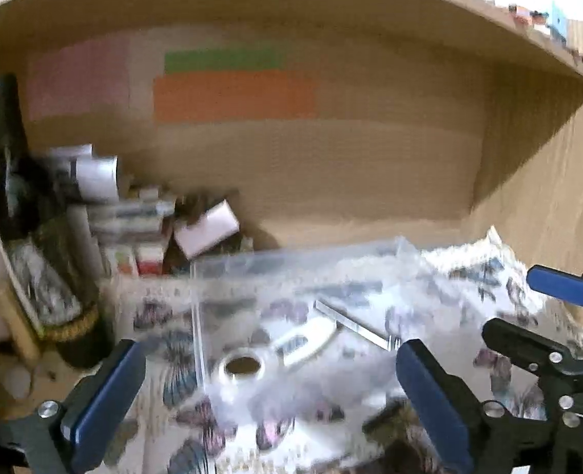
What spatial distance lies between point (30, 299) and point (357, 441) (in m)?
0.312

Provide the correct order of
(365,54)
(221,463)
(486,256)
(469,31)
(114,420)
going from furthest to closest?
(486,256) → (365,54) → (469,31) → (221,463) → (114,420)

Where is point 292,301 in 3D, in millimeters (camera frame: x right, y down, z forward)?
(1, 78, 379)

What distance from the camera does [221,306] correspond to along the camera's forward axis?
0.353 metres

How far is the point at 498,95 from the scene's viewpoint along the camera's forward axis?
40.9 centimetres

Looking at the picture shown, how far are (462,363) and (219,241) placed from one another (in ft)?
1.041

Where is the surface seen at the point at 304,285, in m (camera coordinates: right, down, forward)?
(0.016, 0.062, 0.403)

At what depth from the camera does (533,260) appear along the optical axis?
15.06 inches

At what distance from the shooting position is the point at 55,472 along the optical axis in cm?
3.7

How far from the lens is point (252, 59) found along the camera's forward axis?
341 millimetres

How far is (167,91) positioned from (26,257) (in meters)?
0.251

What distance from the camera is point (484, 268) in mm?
448

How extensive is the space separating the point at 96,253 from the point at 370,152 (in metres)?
0.379

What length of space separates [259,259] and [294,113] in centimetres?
19.7

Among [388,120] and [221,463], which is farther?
[388,120]

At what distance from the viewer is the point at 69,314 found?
227 millimetres

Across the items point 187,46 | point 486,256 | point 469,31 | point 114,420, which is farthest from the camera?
point 486,256

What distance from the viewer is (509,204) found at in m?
0.428

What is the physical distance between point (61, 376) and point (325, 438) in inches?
10.79

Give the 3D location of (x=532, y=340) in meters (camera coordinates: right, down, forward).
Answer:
(0.121, 0.049, 0.116)

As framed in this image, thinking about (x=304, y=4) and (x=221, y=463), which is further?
(x=304, y=4)

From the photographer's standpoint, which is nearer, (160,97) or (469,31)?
(469,31)

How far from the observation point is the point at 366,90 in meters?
0.393
